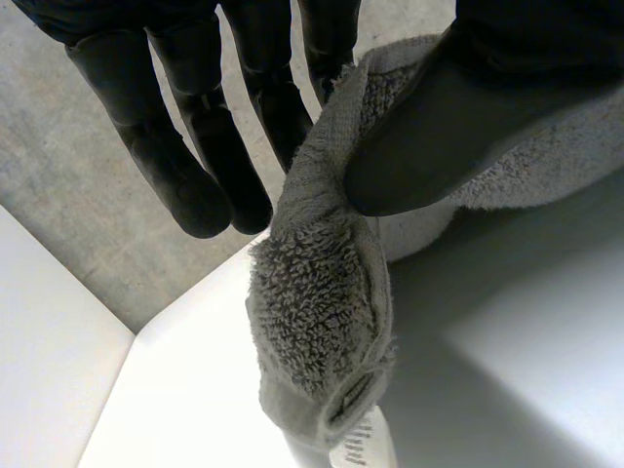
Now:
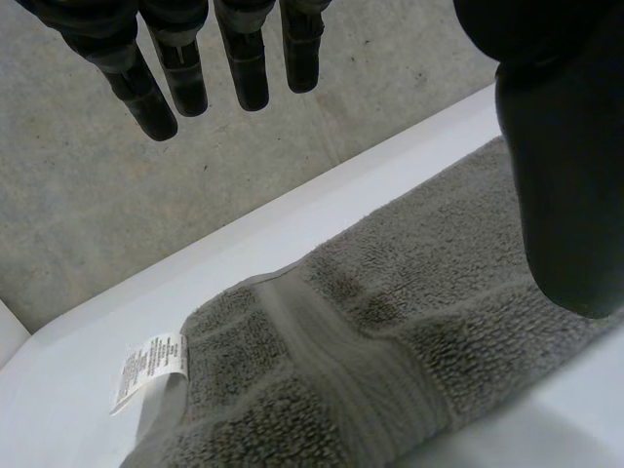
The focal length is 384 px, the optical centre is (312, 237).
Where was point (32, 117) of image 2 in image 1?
[108, 159]
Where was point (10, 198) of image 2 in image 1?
[101, 227]
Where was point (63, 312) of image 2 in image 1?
[156, 314]
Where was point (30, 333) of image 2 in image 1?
[135, 333]
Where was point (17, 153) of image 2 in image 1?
[101, 190]
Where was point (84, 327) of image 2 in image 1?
[179, 322]
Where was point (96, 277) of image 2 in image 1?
[176, 282]
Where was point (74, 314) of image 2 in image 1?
[166, 314]
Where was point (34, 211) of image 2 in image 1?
[121, 235]
